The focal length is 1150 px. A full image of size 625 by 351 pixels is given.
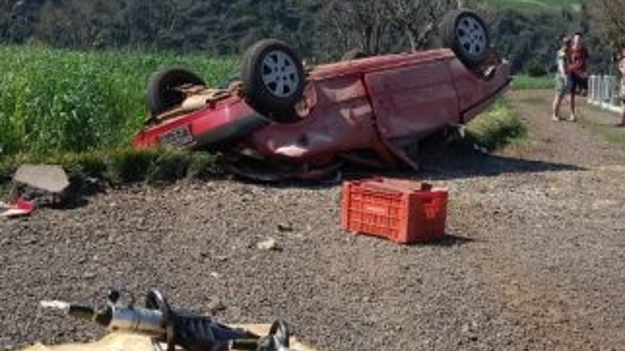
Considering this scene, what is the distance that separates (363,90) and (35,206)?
13.5 feet

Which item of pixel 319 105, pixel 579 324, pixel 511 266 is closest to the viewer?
pixel 579 324

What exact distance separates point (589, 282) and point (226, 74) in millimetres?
13372

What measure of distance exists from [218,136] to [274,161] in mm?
650

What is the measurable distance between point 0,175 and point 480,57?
246 inches

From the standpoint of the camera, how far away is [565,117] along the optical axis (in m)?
25.5

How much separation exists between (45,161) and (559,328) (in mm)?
5783

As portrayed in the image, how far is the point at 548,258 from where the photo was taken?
8.71m

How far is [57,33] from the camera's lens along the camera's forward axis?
1773 inches

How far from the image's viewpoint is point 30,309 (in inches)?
271

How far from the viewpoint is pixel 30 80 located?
13.4 meters

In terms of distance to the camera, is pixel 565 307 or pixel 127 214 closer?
pixel 565 307

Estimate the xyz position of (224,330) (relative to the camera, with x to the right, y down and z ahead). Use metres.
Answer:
(-0.45, 0.79, 5.95)

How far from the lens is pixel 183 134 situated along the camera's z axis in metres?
12.1

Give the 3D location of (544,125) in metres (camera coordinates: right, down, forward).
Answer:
(4.61, -1.00, 22.62)

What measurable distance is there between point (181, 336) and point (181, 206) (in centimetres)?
469

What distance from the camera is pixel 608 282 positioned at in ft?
26.4

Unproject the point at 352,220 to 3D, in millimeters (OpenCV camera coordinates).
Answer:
(335, 370, 9626)

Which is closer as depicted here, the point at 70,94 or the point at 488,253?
the point at 488,253

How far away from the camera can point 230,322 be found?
6.86 metres

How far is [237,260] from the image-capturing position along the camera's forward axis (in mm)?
8413

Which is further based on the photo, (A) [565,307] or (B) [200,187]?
(B) [200,187]

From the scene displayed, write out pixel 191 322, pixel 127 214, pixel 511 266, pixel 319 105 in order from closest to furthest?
pixel 191 322 < pixel 511 266 < pixel 127 214 < pixel 319 105
